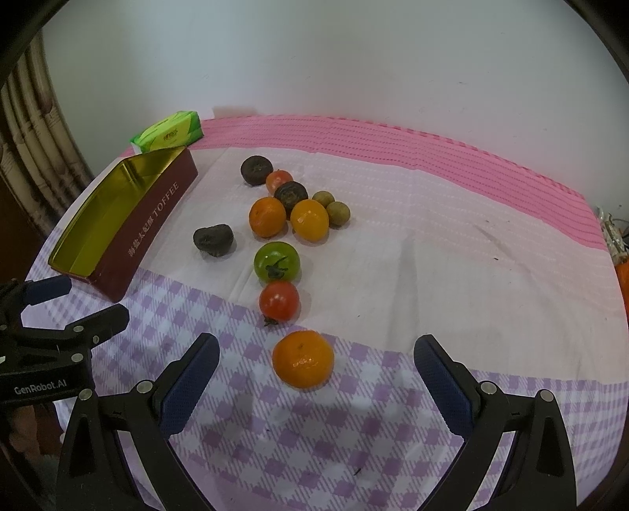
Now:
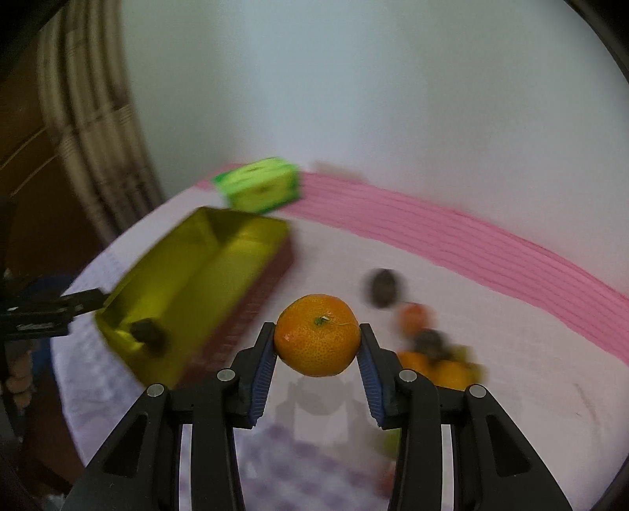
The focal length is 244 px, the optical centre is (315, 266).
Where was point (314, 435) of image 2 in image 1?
[203, 283]
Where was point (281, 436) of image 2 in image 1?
[179, 291]
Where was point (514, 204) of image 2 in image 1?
[389, 100]
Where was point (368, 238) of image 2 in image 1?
[251, 148]
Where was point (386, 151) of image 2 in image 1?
[268, 84]
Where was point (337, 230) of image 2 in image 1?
[227, 149]
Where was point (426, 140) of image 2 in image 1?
[298, 66]
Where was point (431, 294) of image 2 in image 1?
[301, 171]
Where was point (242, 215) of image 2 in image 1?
[150, 153]
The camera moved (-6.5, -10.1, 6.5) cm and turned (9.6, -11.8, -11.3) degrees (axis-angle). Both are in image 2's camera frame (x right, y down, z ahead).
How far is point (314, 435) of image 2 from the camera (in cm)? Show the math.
Same point in image 1: (203, 283)
Lens distortion: too large to triangulate
Depth ≈ 16.2 cm
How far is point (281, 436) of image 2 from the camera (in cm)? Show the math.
Same point in image 1: (179, 291)
Lens distortion: too large to triangulate
Depth ≈ 16.2 cm
